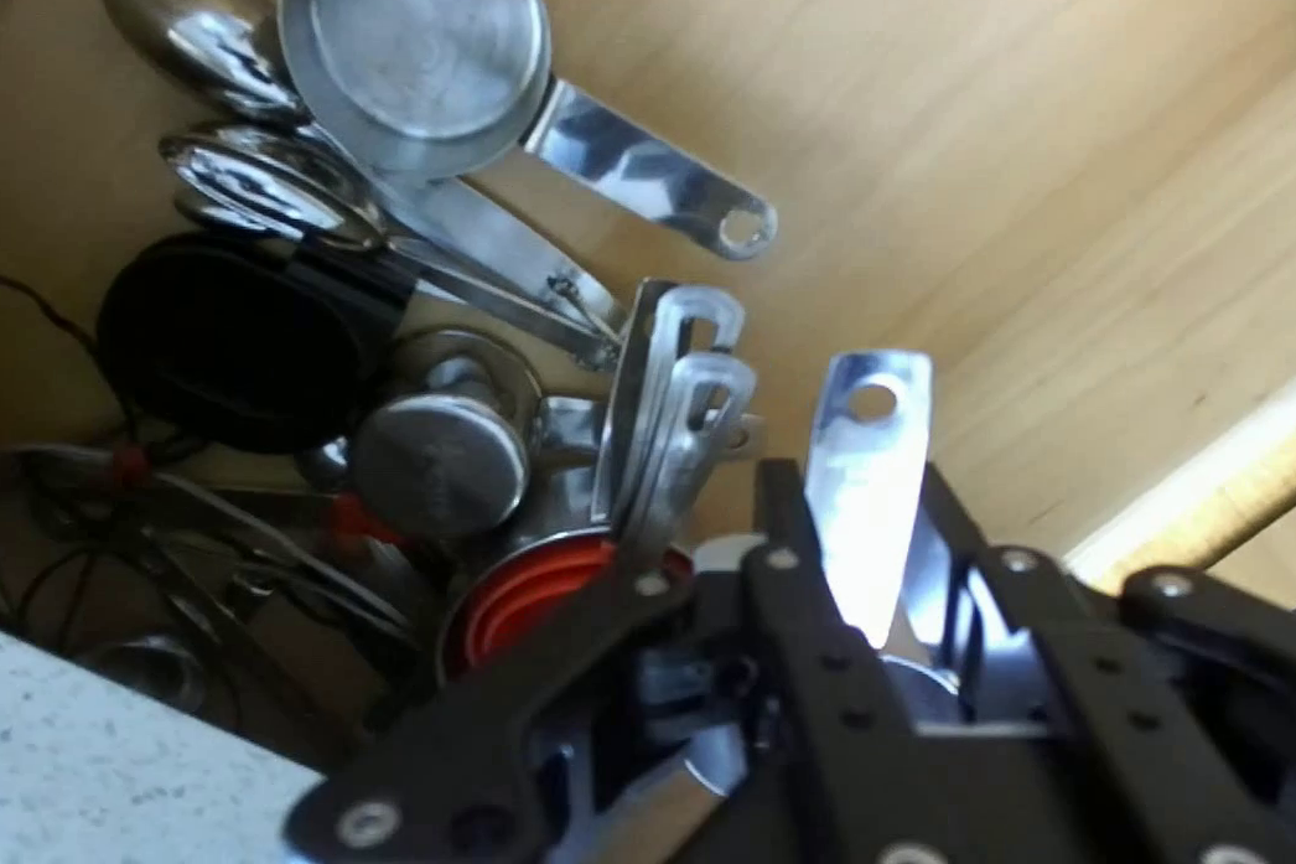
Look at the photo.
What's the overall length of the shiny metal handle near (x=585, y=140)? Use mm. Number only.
62

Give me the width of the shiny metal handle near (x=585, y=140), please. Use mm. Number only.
17

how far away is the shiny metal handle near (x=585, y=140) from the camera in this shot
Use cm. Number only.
20

